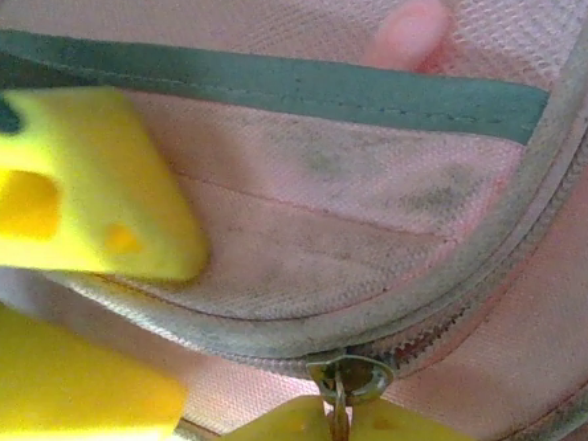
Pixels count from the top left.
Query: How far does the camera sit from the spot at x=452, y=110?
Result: Measured from the camera, the spot at x=452, y=110 is 0.084 m away.
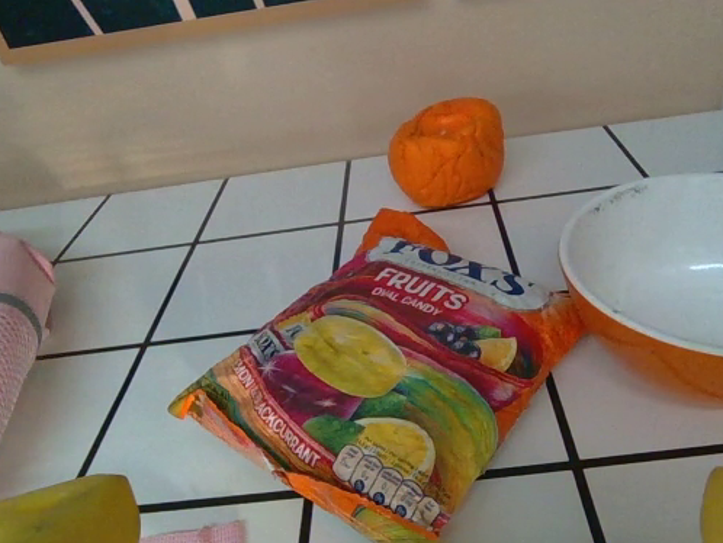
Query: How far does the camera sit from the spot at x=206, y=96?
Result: Measured from the camera, the spot at x=206, y=96 is 0.473 m away.
